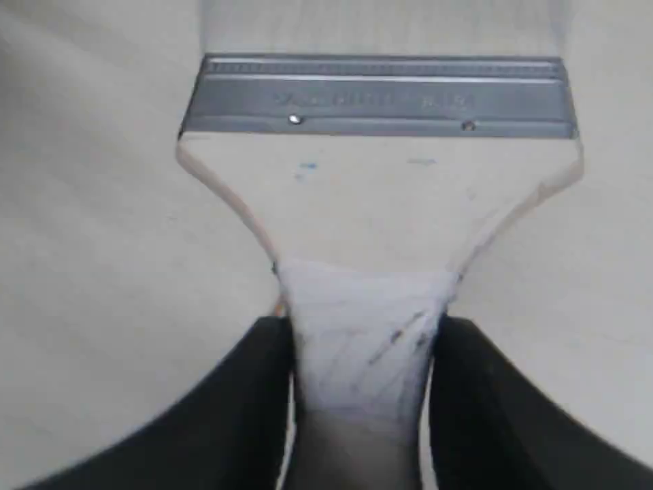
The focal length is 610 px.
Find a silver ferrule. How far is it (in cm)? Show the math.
Position in the image: (378, 95)
Edges: (193, 92), (568, 98)
Size in the image = √((568 - 193)² + (98 - 92)²) = 375 px
Physical size ≈ 7.9 cm
Distance = focal length × physical size / size in the image = 610 × 7.9 / 375 = 12.9 cm
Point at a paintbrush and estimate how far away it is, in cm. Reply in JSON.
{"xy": [378, 190], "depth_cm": 11.9}
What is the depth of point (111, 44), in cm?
31.9
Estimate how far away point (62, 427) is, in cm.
27.3
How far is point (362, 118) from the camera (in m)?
0.13
